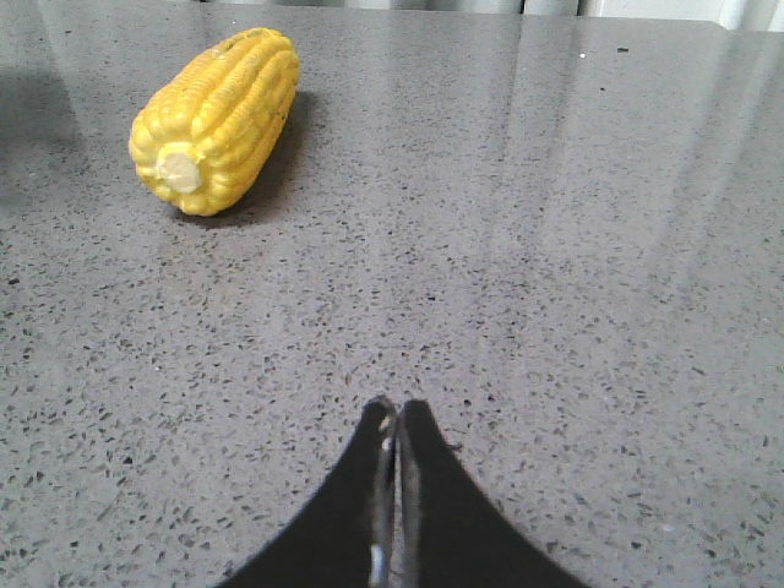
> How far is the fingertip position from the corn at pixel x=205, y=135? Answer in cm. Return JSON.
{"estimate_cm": 15.7}
